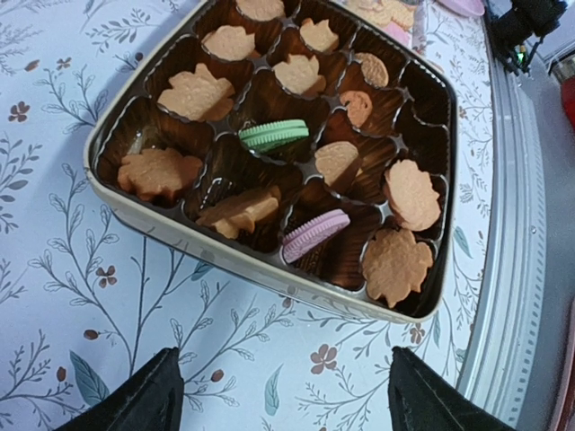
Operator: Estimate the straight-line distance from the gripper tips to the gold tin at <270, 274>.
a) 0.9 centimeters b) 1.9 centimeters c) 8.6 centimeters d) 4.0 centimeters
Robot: d
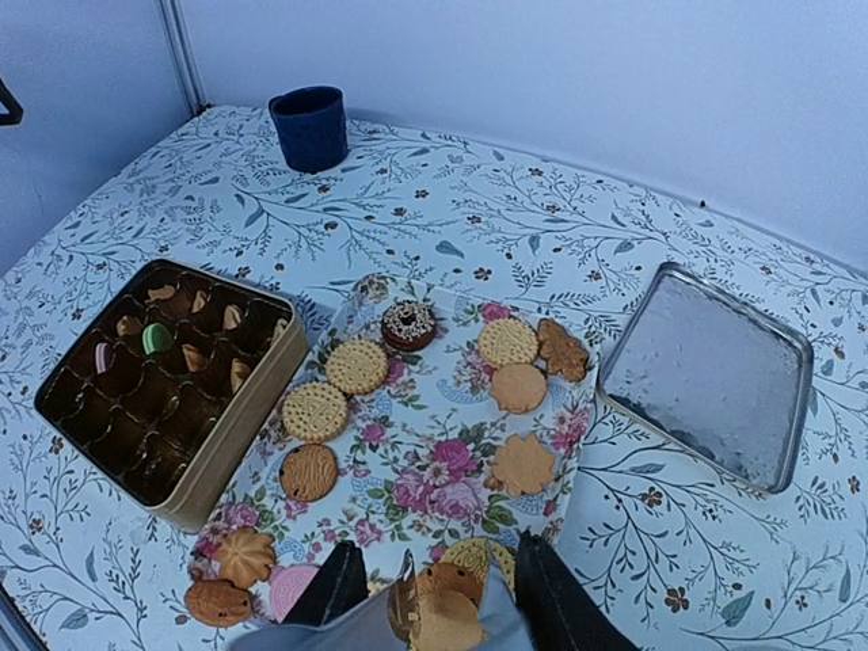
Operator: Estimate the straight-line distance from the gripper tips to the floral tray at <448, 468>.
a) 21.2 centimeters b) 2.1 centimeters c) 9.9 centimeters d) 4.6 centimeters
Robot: a
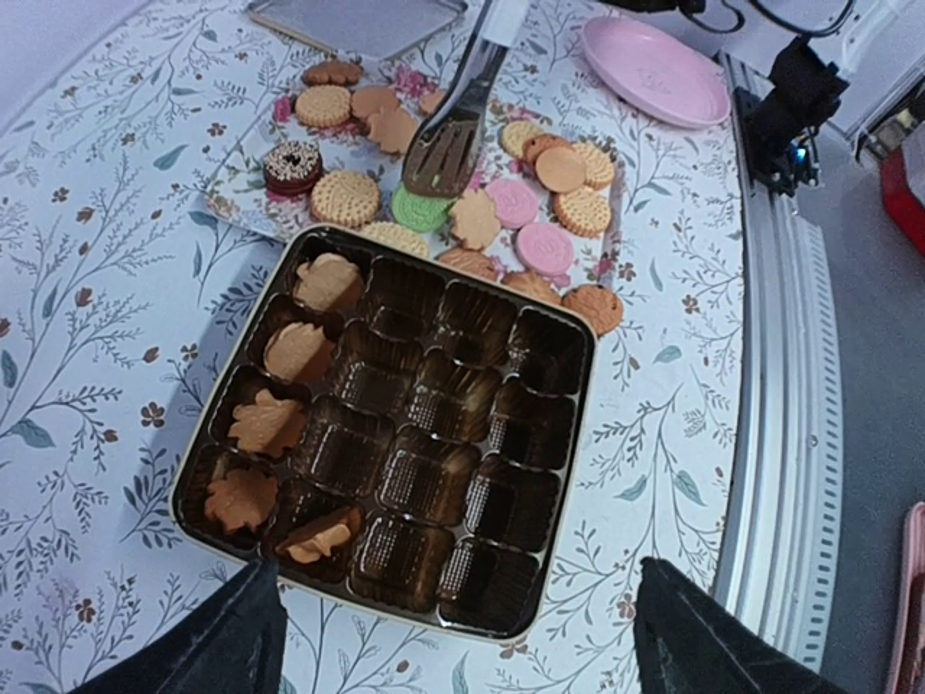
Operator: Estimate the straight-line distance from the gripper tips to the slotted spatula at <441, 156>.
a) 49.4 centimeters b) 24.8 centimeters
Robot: b
